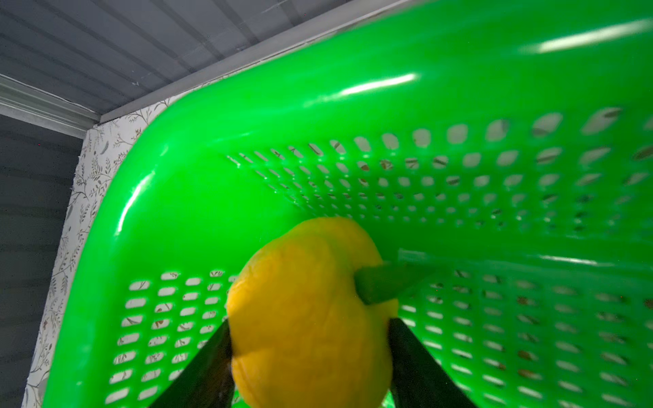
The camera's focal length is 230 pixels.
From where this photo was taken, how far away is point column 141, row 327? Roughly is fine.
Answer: 10 centimeters
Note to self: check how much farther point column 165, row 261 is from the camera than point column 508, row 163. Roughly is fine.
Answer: 4 centimeters
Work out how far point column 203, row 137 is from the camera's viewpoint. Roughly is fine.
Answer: 8 centimeters
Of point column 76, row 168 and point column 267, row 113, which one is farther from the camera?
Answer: Point column 76, row 168
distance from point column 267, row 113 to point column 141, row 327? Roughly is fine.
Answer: 11 centimeters
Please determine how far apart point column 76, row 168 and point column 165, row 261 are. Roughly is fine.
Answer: 48 centimeters
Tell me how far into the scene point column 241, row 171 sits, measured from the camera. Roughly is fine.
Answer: 9 centimeters
